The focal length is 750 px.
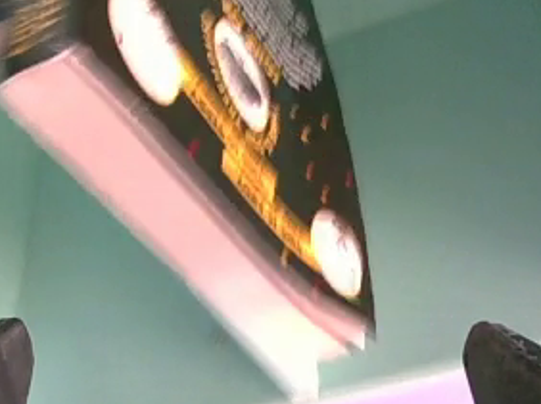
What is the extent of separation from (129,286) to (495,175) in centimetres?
19.8

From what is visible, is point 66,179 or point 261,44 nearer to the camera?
point 261,44

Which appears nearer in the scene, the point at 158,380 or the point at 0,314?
the point at 158,380

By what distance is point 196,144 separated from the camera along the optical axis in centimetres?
16.4

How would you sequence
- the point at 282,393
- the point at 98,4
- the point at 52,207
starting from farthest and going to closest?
the point at 52,207
the point at 282,393
the point at 98,4

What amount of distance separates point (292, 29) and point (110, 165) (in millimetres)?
121

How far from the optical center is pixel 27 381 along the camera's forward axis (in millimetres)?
145

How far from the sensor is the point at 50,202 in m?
0.471

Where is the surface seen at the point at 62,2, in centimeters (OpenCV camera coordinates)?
(-3.9, -3.7, 14.2)

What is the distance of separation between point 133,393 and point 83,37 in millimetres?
259

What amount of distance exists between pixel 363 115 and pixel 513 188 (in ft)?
0.317

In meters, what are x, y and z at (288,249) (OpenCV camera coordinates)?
(0.005, 0.012, 0.191)

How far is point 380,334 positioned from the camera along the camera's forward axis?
0.328m

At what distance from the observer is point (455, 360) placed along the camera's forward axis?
0.307 metres

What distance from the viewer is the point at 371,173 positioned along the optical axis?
1.245 feet

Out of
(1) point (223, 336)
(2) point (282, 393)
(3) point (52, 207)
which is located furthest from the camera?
(3) point (52, 207)

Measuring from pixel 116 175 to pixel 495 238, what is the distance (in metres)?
0.221

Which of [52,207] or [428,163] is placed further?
[52,207]

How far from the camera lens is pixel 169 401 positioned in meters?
0.351

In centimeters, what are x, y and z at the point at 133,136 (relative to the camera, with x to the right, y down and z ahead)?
(-2.7, -1.3, 14.8)

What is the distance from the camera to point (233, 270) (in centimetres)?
17.7

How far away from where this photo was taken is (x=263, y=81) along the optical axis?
0.702ft

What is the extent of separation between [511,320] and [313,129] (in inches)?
5.16
